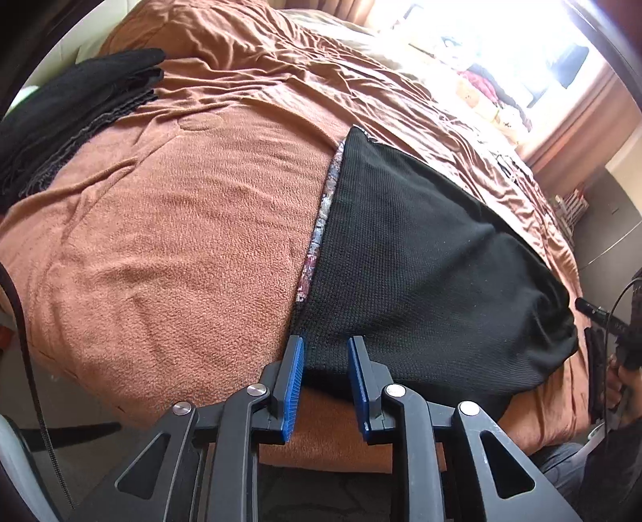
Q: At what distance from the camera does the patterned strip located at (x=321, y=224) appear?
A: Its depth is about 19.9 cm.
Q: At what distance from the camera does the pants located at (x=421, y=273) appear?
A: Its depth is about 20.4 cm.
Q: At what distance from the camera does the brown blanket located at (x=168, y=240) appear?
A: Its depth is about 14.2 cm.
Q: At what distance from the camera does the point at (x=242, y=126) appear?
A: Its depth is about 23.2 cm.
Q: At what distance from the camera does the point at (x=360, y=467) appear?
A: Its depth is about 12.6 cm.
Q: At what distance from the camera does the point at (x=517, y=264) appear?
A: Its depth is about 28.2 cm.
